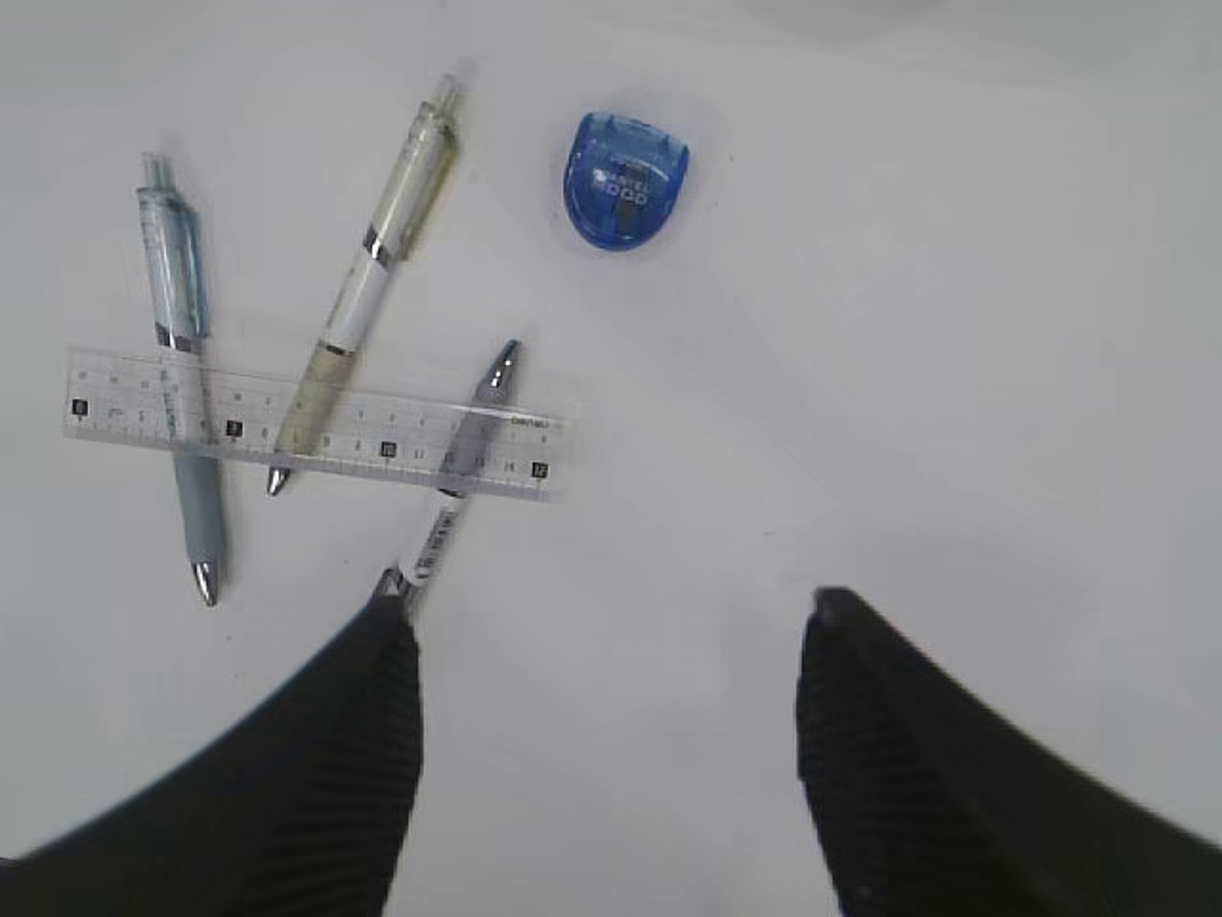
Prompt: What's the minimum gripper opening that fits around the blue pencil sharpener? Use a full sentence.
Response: The blue pencil sharpener has a width of 3.6 cm.

